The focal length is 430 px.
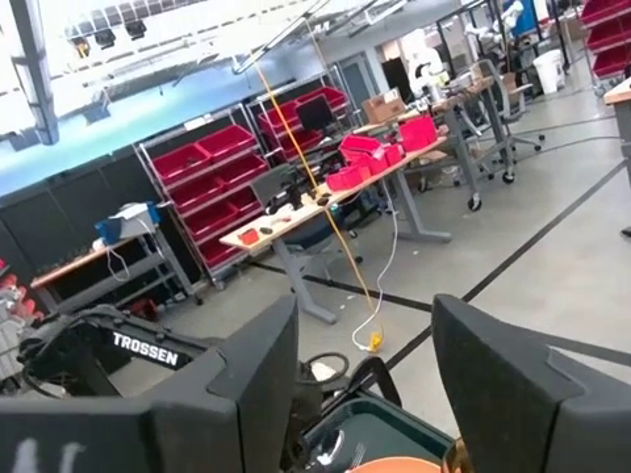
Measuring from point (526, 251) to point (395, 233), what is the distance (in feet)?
4.71

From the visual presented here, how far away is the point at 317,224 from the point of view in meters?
3.67

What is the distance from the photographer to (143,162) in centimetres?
465.4

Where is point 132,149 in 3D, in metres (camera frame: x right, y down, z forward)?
(-2.021, -0.963, 4.724)

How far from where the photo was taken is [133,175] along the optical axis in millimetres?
4703

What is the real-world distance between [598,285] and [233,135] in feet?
13.19

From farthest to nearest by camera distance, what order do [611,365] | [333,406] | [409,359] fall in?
[409,359], [611,365], [333,406]

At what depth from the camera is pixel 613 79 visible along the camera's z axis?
17.604 ft

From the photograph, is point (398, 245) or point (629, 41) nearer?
point (398, 245)

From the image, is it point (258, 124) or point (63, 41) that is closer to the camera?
point (63, 41)

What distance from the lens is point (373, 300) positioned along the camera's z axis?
3085 millimetres

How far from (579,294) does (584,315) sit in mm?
190

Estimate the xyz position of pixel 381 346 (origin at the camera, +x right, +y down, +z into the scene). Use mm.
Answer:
(396, 653, 2524)

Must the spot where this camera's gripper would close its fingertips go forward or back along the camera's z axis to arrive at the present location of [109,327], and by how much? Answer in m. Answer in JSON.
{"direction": "forward", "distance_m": 0.457}

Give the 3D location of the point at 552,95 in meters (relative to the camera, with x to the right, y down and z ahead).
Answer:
(3.527, -2.098, 6.245)

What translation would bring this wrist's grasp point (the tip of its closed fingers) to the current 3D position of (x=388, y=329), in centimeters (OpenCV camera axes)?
(44.6, 56.2, 255.4)

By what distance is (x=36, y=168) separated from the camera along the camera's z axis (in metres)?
4.67

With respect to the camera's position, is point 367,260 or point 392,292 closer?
point 392,292

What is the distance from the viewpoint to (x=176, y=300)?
15.530 feet

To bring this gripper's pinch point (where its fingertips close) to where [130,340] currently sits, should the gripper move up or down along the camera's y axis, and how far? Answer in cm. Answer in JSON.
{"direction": "down", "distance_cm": 11.8}

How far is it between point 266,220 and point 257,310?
1088 mm

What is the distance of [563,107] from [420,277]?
4060mm

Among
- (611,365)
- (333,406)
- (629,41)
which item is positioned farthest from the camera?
(629,41)

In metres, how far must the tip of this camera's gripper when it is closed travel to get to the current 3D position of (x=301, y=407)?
0.50

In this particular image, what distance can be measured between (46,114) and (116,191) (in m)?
0.96

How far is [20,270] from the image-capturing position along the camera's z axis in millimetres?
4270

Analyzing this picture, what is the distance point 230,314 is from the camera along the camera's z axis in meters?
3.99
